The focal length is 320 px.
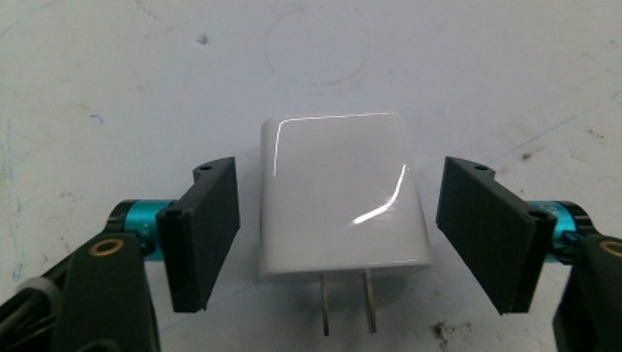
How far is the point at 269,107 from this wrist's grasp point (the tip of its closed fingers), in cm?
5.0

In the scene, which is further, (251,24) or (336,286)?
(251,24)

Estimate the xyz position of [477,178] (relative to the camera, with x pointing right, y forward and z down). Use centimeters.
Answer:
(4.1, 7.7, 0.1)

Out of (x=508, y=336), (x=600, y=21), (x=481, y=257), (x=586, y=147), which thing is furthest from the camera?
(x=600, y=21)

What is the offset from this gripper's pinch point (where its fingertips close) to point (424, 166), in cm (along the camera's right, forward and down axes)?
(3.3, 1.0, -1.0)

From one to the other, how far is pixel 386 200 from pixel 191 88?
0.339 ft

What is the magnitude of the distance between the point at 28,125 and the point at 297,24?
12.6 centimetres

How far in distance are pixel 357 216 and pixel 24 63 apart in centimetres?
17.2

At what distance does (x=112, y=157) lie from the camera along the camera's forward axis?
0.125 metres

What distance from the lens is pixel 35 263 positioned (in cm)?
10.9

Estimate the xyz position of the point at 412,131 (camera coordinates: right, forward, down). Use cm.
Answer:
(4.2, 12.8, -1.8)

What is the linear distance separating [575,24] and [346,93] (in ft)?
0.393

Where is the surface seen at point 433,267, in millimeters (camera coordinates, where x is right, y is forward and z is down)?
(42, 106, 31)

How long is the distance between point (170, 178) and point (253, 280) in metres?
0.051

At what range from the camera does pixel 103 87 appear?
0.460 feet

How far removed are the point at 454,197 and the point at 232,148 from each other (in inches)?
3.24

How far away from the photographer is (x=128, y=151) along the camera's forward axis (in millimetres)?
126

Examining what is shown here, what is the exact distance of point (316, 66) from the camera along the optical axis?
0.143 metres

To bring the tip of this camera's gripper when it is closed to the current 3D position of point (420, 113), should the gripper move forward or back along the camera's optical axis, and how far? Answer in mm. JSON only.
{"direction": "forward", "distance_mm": 20}

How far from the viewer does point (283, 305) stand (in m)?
0.102

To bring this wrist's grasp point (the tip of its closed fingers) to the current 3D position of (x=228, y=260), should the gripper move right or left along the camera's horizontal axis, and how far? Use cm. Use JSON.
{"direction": "left", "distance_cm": 3.9}

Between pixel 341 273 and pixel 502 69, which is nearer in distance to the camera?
pixel 341 273

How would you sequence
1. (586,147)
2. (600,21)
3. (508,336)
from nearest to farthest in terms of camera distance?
1. (508,336)
2. (586,147)
3. (600,21)

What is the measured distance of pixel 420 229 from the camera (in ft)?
0.248

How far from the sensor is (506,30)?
15.2cm

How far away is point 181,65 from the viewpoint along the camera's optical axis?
14.5 cm
